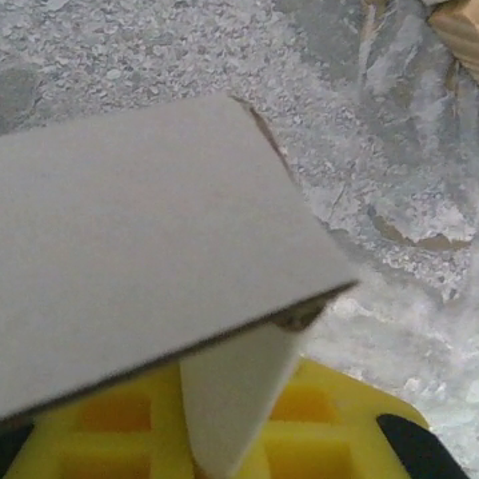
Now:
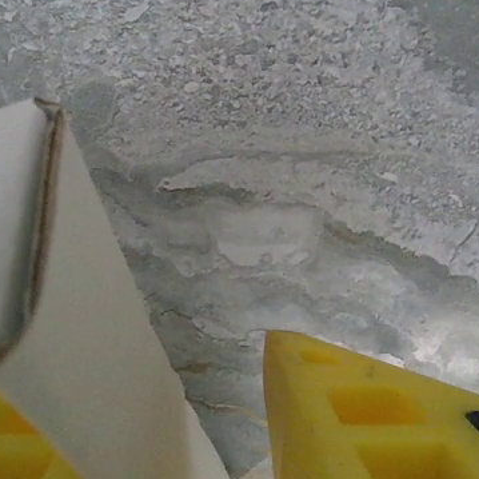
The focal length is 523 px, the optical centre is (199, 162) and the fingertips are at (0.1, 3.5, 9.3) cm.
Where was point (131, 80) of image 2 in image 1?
[54, 67]
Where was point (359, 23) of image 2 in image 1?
[252, 23]
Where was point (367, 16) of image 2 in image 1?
[258, 17]
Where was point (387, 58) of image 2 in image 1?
[274, 51]
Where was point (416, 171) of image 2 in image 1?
[301, 144]
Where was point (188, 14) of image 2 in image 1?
[110, 6]
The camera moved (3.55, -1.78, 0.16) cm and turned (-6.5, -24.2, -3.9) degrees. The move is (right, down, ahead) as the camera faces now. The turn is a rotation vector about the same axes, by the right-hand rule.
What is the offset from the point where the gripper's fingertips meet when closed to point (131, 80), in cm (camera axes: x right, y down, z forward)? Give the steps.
Same point in image 1: (54, 67)
Lens distortion: small
Corrected for the turn = (54, 67) rotated by (6.5, 24.2, 3.9) degrees = (287, 4)
Shift in x = 287 - 131 = 156 px
Pixels from centre = 287 - 199 = 88 px
Depth = (focal length * move right - pixels from centre * move ahead) / shift = (523 * 3.55 - 88 * 0.16) / 156 = (1856.65 - 14.08) / 156 = 1842.57 / 156 = 11.8 cm
Right of the camera = (x - centre x) * depth / focal length = (131 - 199) * 11.8 / 523 = -1.5 cm
Down from the camera = (y - centre y) * depth / focal length = (80 - 162) * 11.8 / 523 = -1.9 cm
From the fingertips = (right, down, depth) - fingertips = (-1.5, -1.9, 11.8) - (0.1, 3.5, 9.3) = (-1.6, -5.4, 2.5) cm
Is that point where the fingertips would close? no
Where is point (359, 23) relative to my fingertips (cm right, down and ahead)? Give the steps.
Same point in image 1: (252, 23)
Lens distortion: small
Corrected for the turn = (252, 23) rotated by (6.5, 24.2, 3.9) degrees = (523, -58)
Shift in x = 523 - 359 = 164 px
Pixels from centre = 523 - 199 = 324 px
Depth = (focal length * move right - pixels from centre * move ahead) / shift = (523 * 3.55 - 324 * 0.16) / 164 = (1856.65 - 51.84) / 164 = 1804.81 / 164 = 11.0 cm
Right of the camera = (x - centre x) * depth / focal length = (359 - 199) * 11.0 / 523 = 3.4 cm
Down from the camera = (y - centre y) * depth / focal length = (23 - 162) * 11.0 / 523 = -2.9 cm
From the fingertips = (right, down, depth) - fingertips = (3.4, -2.9, 11.0) - (0.1, 3.5, 9.3) = (3.3, -6.4, 1.7) cm
Is that point where the fingertips would close? no
